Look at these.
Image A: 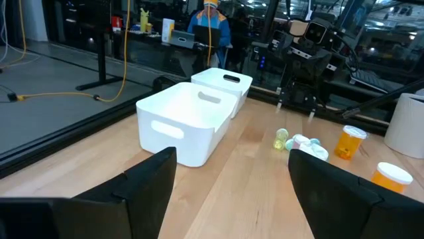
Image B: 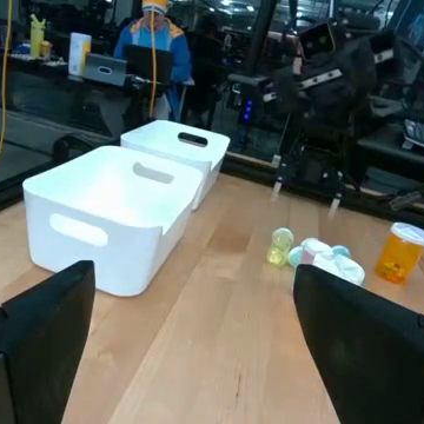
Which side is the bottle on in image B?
right
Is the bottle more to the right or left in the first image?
right
